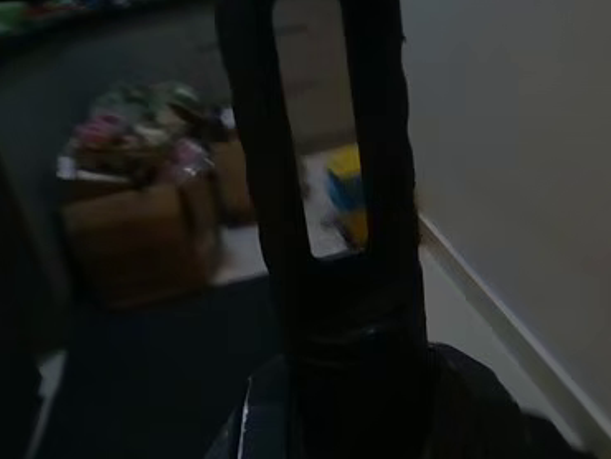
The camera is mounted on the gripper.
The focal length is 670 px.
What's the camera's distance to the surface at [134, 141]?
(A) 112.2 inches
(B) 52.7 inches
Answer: B
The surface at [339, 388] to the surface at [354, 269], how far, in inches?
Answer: 0.6 inches
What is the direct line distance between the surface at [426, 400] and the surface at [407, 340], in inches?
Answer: 0.4 inches
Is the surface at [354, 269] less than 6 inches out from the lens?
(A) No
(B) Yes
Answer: B
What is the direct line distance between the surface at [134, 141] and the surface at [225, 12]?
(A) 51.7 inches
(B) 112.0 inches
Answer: A
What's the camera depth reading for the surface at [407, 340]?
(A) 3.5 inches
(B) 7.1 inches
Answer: A
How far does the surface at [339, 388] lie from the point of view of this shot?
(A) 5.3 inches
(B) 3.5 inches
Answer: B
